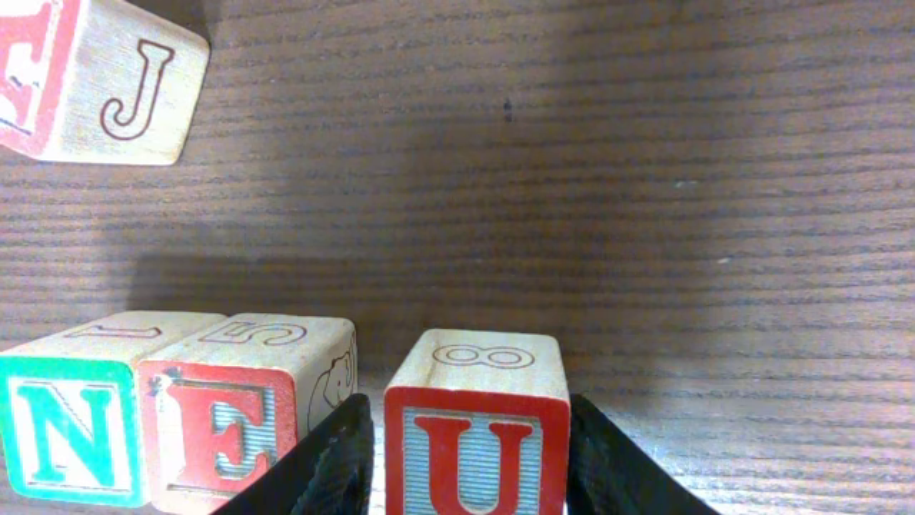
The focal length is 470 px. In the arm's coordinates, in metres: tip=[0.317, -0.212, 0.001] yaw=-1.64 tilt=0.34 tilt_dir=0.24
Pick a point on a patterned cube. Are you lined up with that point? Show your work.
Patterned cube: at (67, 392)
Spot straight below the gripper: (456, 422)
Gap right in the image ≈ -0.070 m
Gap up in the image ≈ 0.010 m
Image right, in the arm's axes = (cos(yaw), sin(yaw)) = (cos(-1.64), sin(-1.64)) = (-0.069, -0.998)
Image up, in the arm's axes = (-sin(yaw), cos(yaw)) = (0.998, -0.069)
Move = gap right × image right + gap up × image up = -0.070 × (-0.069, -0.998) + 0.010 × (0.998, -0.069) = (0.015, 0.069) m
Goal = tip + move = (0.317, -0.212) + (0.015, 0.069) = (0.332, -0.143) m
Distance to move = √(0.015² + 0.069²) = 0.071 m
Lined up (within 0.02 m)? 0.071 ≥ 0.02, so no
